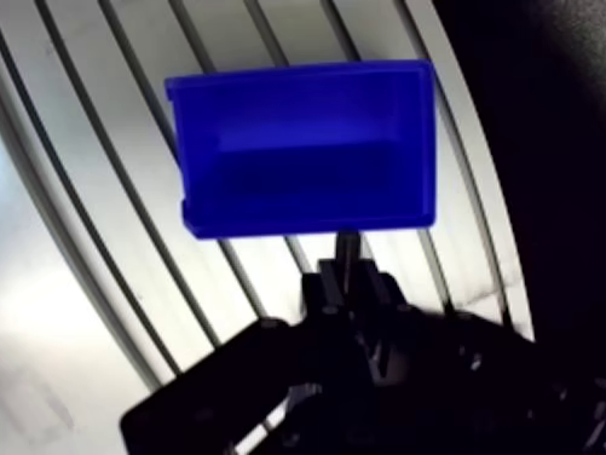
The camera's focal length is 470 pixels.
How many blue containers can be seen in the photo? There is one blue container.
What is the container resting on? It is resting on a pale metallic surface with dark grooves.
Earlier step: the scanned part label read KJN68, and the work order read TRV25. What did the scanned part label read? KJN68
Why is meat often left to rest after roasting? Resting lets the juices settle back through the meat so fewer run out when it is carved.
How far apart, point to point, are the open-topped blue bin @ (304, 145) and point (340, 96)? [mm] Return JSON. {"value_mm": 46}
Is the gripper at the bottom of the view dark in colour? Yes, it is.
